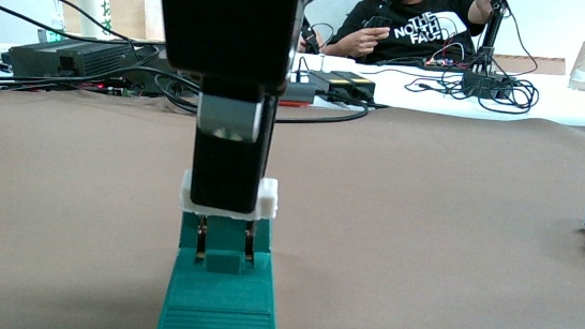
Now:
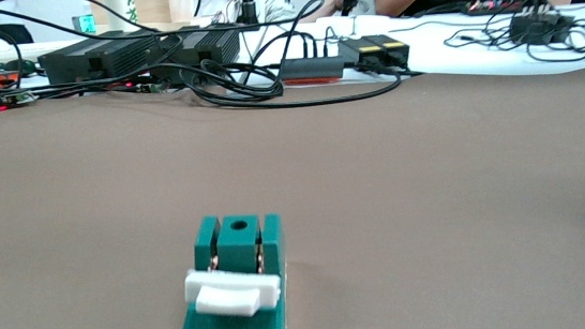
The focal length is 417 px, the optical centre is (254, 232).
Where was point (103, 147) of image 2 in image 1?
[71, 138]
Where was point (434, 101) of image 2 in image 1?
[400, 130]
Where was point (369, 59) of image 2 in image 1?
[338, 90]
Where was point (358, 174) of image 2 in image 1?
[333, 182]
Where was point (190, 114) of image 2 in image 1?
[163, 118]
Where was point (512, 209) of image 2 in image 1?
[478, 222]
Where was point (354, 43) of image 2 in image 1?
[324, 75]
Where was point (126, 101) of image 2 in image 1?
[97, 101]
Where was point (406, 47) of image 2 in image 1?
[372, 84]
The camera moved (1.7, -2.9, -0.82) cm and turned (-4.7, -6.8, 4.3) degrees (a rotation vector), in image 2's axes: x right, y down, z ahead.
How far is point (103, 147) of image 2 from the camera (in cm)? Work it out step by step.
Same point in image 1: (71, 138)
Lens distortion: small
Corrected for the turn = (71, 138) rotated by (4.7, 6.8, -4.3) degrees = (117, 118)
Shift in y = 118 - 147 = -29 px
Pixels from centre = 118 - 232 = -114 px
Depth = (focal length × move down - pixels from centre × move ahead) / shift = (417 × (-2.9) - (-114) × (-0.82)) / (-29) = (-1209.3 - 93.48) / (-29) = -1302.78 / (-29) = 44.9 cm
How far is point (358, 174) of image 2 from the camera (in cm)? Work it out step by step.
Same point in image 1: (333, 182)
Lens distortion: small
Corrected for the turn = (333, 182) rotated by (4.7, 6.8, -4.3) degrees = (382, 137)
Shift in y = 137 - 174 = -37 px
Pixels from centre = 137 - 232 = -95 px
Depth = (focal length × move down - pixels from centre × move ahead) / shift = (417 × (-2.9) - (-95) × (-0.82)) / (-37) = (-1209.3 - 77.9) / (-37) = -1287.2 / (-37) = 34.8 cm
